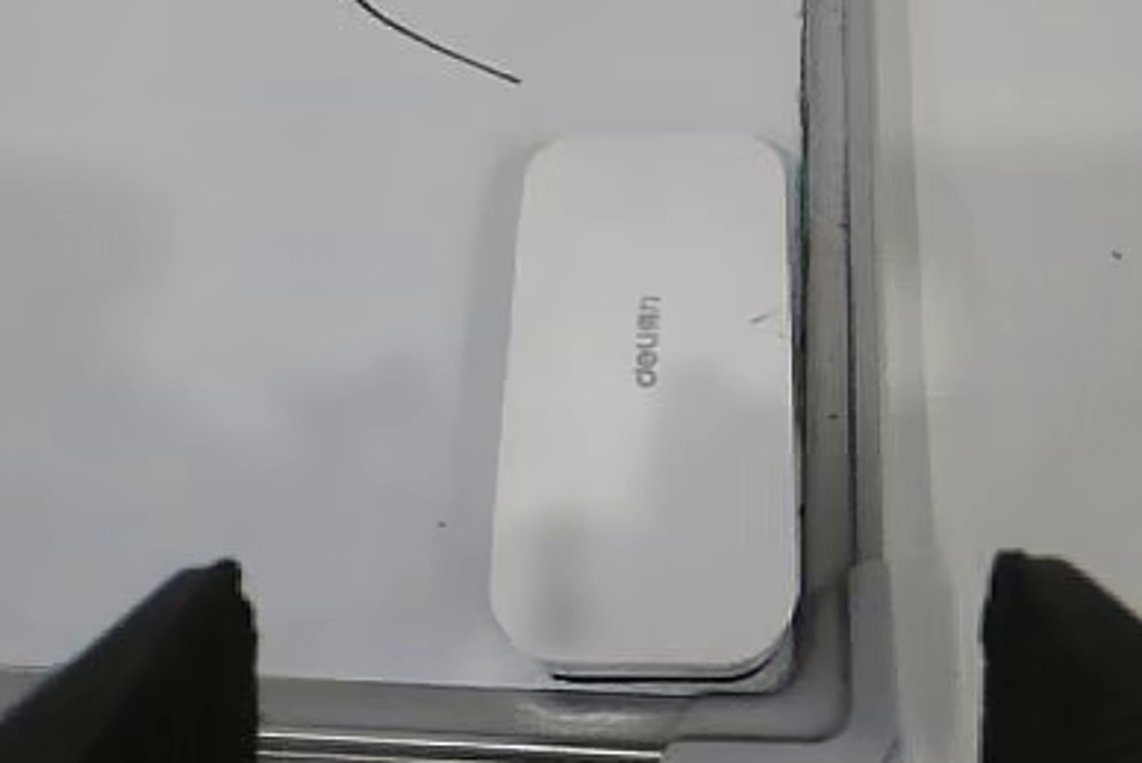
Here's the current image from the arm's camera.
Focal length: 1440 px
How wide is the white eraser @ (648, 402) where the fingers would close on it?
about 2.3 in
